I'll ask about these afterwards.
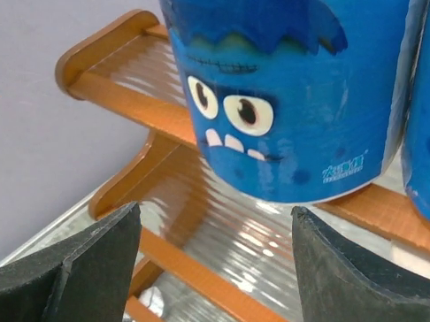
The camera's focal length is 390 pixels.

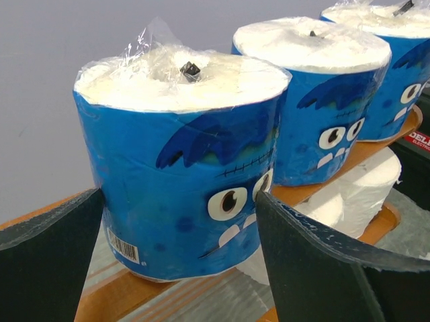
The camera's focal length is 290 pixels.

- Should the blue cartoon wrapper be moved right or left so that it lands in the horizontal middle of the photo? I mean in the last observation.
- left
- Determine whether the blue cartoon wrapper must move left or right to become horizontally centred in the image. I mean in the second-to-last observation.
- left
